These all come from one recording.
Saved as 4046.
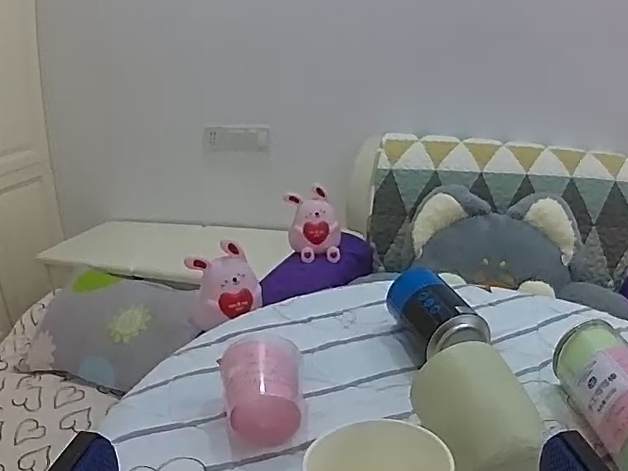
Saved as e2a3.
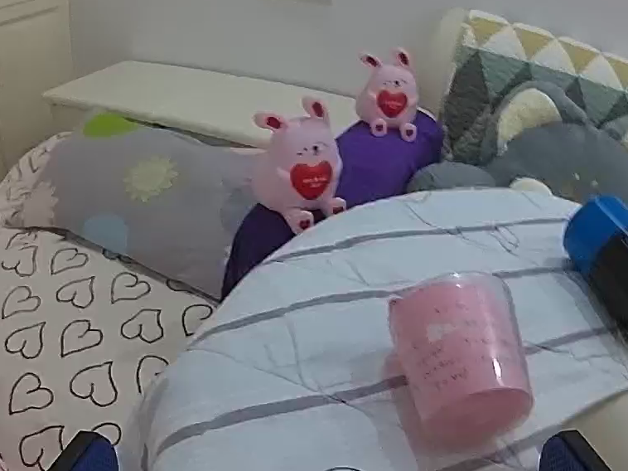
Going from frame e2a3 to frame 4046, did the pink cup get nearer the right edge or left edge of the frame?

left edge

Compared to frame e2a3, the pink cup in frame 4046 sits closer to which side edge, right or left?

left

